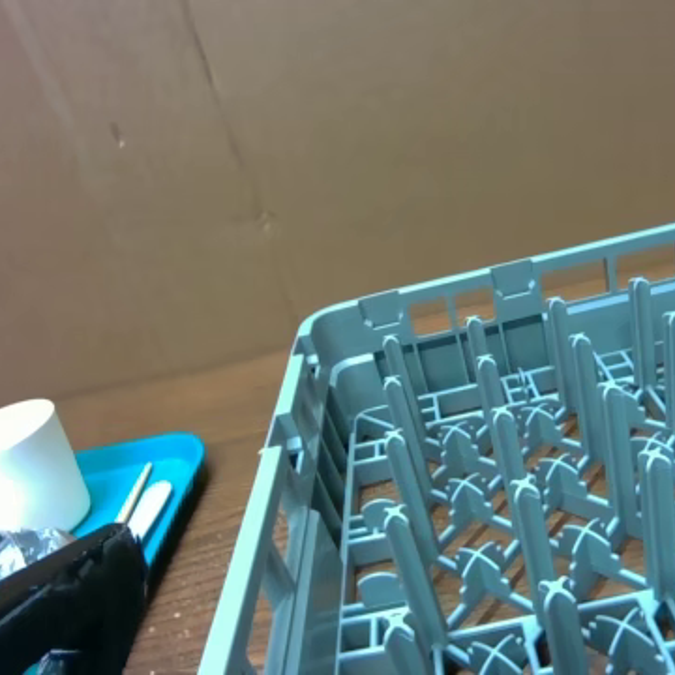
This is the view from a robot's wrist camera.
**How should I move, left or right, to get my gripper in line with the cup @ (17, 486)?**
Left.

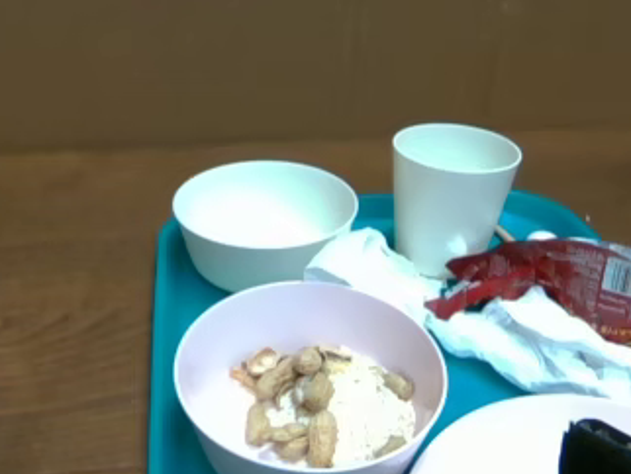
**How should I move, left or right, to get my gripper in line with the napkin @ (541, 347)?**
Right.

